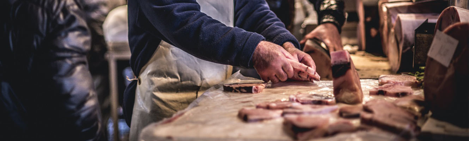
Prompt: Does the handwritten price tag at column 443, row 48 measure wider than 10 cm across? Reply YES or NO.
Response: NO

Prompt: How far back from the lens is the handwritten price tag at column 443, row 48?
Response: The camera is 143.2 cm from the handwritten price tag at column 443, row 48.

